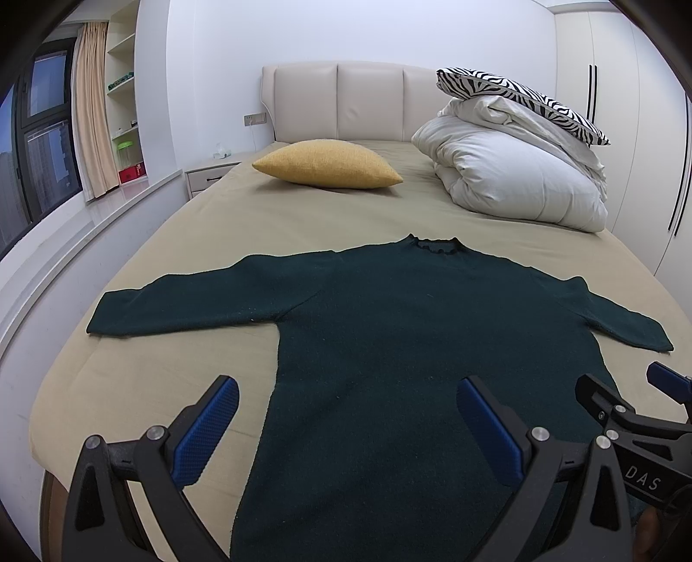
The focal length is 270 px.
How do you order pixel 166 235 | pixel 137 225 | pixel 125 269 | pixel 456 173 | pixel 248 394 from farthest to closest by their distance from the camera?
pixel 137 225 → pixel 456 173 → pixel 166 235 → pixel 125 269 → pixel 248 394

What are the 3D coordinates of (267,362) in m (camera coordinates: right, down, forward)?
(-0.086, 0.070, 0.271)

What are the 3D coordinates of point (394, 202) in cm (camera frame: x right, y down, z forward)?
(12.0, -24.4, 64.3)

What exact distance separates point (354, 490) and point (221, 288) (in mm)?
310

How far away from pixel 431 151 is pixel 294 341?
79.1cm

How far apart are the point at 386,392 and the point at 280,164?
26.13 inches

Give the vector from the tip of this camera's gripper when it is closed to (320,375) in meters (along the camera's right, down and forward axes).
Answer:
(-0.026, 0.041, 0.121)

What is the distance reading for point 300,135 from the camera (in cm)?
160.4

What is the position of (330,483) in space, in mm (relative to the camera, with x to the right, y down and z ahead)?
(-12, 134, 159)

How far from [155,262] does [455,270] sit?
56.5 cm

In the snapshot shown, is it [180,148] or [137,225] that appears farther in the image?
[180,148]

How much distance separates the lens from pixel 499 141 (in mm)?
526

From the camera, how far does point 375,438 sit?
0.194 m

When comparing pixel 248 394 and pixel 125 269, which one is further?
pixel 125 269

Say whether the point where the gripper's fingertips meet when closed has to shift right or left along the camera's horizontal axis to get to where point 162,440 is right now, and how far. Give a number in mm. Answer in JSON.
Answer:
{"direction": "left", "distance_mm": 58}

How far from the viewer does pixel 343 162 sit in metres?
0.662

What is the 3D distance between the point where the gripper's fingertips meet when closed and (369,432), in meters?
0.105

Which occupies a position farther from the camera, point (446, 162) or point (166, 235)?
point (446, 162)

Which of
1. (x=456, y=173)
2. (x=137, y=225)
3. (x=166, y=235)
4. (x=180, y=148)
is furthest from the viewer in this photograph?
(x=180, y=148)

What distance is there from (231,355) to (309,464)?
157mm

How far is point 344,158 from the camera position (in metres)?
0.663

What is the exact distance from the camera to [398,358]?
0.272 metres

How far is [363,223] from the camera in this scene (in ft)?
1.760

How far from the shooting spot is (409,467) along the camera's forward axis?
0.167 meters

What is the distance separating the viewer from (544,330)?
30.0 centimetres

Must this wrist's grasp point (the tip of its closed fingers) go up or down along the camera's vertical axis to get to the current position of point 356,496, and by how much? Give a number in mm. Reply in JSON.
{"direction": "down", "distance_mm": 107}

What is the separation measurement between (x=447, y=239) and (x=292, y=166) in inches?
18.20
